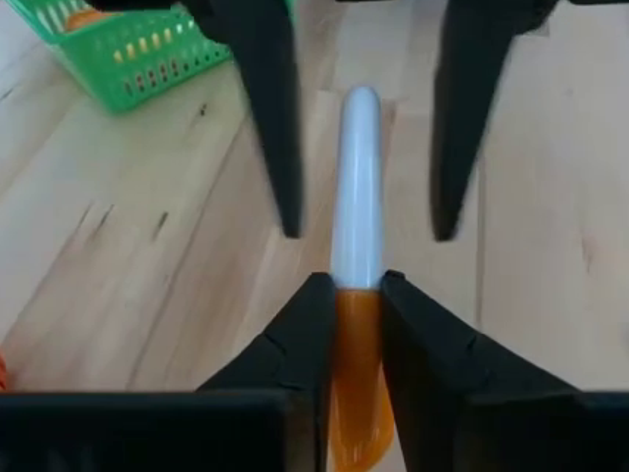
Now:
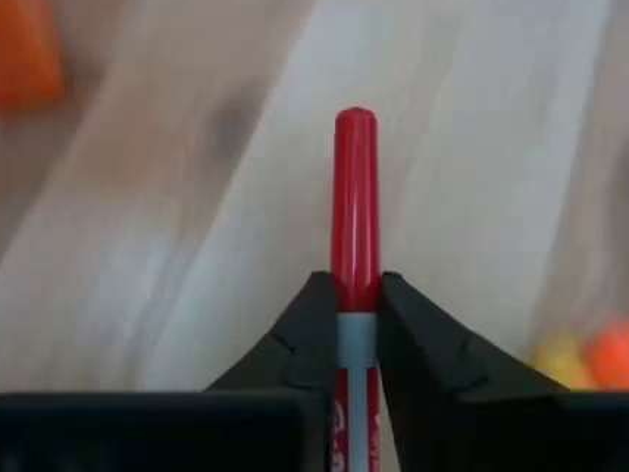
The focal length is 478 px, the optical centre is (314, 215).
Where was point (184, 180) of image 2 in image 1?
out of view
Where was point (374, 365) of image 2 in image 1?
on the gripper
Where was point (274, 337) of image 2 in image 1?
on the gripper
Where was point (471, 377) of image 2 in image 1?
on the gripper
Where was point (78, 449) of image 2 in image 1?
on the gripper
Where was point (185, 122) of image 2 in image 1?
out of view
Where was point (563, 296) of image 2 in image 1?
out of view
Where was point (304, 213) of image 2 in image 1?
out of view
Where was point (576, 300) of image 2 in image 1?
out of view
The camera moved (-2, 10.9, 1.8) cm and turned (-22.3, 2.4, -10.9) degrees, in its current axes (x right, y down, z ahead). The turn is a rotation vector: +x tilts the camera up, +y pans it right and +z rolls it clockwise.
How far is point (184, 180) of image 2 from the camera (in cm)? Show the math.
Match in image 1: out of view, so can't triangulate
Depth ~ 12.7 cm
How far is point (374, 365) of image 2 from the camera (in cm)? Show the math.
Match in image 1: it moves with the camera, so can't triangulate
Depth ~ 9.2 cm
